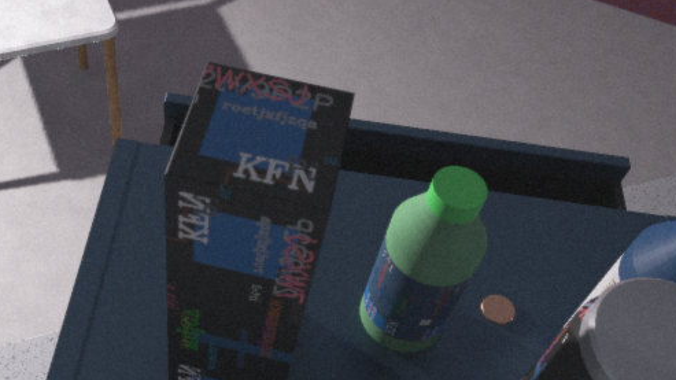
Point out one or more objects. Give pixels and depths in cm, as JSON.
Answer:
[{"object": "bottle", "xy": [425, 261], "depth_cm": 45.1}, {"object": "coin", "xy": [498, 309], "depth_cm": 55.7}]

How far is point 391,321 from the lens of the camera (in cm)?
50.2

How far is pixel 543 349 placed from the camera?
0.545m

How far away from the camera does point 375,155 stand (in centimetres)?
68.6

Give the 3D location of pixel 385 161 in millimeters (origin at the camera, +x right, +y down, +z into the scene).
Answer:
(40, -24, 691)

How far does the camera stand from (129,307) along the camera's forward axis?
510mm

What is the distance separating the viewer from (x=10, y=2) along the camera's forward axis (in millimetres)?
1814

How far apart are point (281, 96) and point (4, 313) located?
1.665 meters

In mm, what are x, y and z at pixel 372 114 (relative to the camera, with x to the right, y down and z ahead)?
(100, -225, 2427)

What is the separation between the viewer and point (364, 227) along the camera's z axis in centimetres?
58.6

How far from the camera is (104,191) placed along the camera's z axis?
1.859 ft

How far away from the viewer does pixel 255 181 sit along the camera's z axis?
0.334 meters
